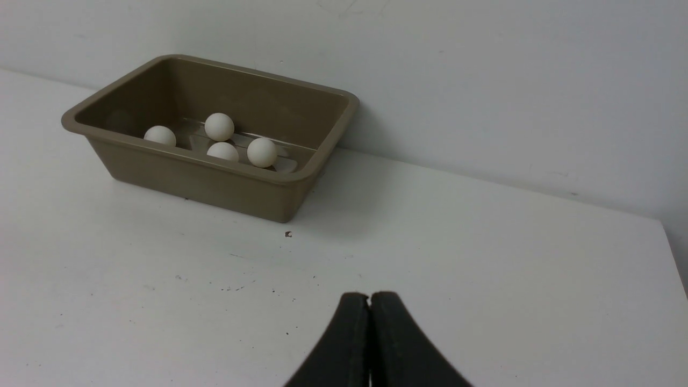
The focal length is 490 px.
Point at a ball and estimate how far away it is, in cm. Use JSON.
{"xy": [218, 122], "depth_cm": 67.4}
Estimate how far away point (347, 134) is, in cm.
71.6
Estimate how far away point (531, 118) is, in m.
0.624
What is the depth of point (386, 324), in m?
0.097
